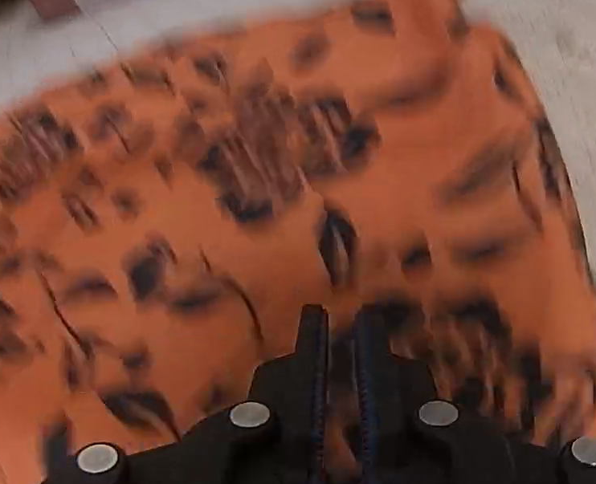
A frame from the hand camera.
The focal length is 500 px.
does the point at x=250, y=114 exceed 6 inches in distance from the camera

Yep

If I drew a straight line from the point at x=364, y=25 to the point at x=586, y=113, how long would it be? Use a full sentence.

The point at x=364, y=25 and the point at x=586, y=113 are 4.5 inches apart.

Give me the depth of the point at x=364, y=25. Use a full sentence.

Relative to the camera, the point at x=364, y=25 sits at a depth of 8.7 inches.

